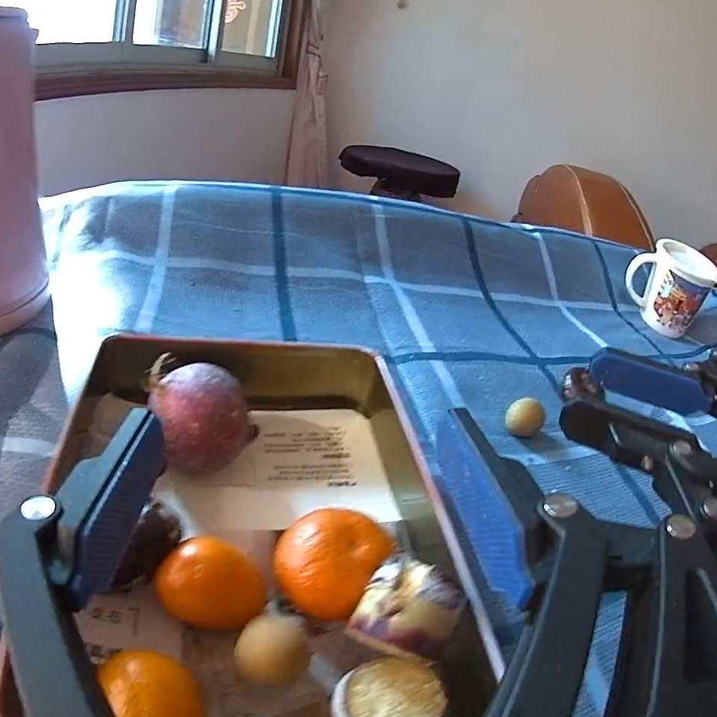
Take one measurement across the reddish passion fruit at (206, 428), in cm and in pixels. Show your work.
Physical span ≈ 5.1 cm
Opposite edges: (184, 364), (220, 469)
Span in pixels = √((220 − 184)² + (469 − 364)²) = 111 px
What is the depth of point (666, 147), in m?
1.808
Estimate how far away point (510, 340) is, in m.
0.367
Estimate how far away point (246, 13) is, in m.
1.879
